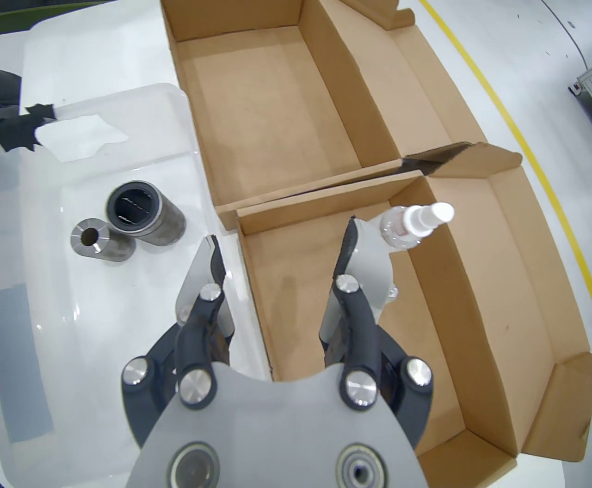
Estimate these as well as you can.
Depth estimate for the small steel cylinder at column 100, row 240, please.
(1) 97 mm
(2) 930 mm
(3) 437 mm
(4) 206 mm
Answer: 4
The white spray bottle at column 412, row 221 and pixel column 469, row 266: which is further from the camera?
(1) the white spray bottle at column 412, row 221
(2) pixel column 469, row 266
Answer: 2
what's the real distance the white spray bottle at column 412, row 221 to the small steel cylinder at column 100, row 240
(1) 146 mm
(2) 1032 mm
(3) 281 mm
(4) 538 mm
Answer: 3
Would pixel column 74, row 365 be more than 110 mm from the camera in this shot?
(1) No
(2) Yes
Answer: 2
